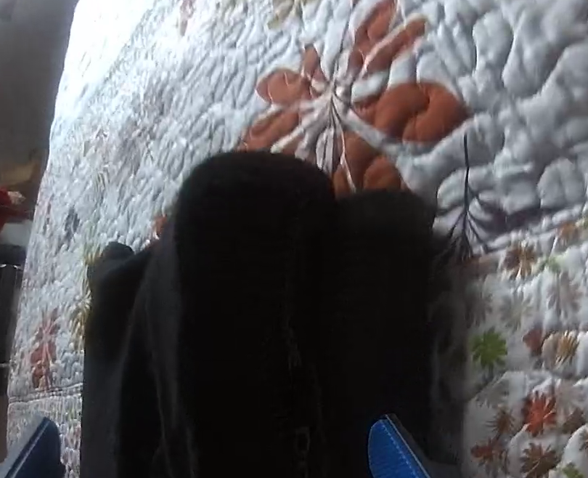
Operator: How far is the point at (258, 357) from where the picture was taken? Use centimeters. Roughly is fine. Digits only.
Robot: 13
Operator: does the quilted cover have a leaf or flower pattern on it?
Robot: yes, it does
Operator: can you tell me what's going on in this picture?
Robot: a gripper with blue tips is close to some dark, bundled fabric lying on a white quilted cover with a colorful leafy print.
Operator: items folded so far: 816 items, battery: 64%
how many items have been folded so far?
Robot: 816 items have been folded so far.
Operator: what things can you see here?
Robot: dark folded fabric, a patterned quilt, blue gripper tips
